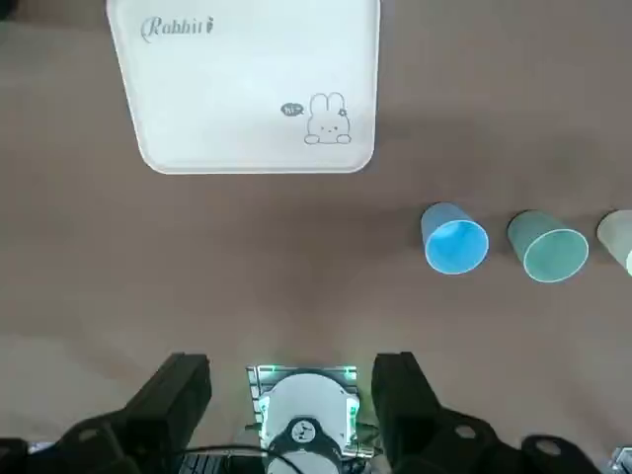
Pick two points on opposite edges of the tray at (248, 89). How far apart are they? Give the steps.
True size: about 31.3 cm
Opposite edges: (124, 87), (376, 87)
Apparent size = 376 - 124 = 252 px
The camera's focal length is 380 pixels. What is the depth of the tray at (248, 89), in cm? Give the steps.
Distance from the camera = focal length * true size / apparent size = 380 * 31.3 / 252 = 47.2 cm
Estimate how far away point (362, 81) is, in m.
0.46
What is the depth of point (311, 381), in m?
0.67
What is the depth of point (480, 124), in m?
0.48
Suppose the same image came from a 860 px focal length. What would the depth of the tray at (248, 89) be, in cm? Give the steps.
Distance from the camera = focal length * true size / apparent size = 860 * 31.3 / 252 = 106.8 cm
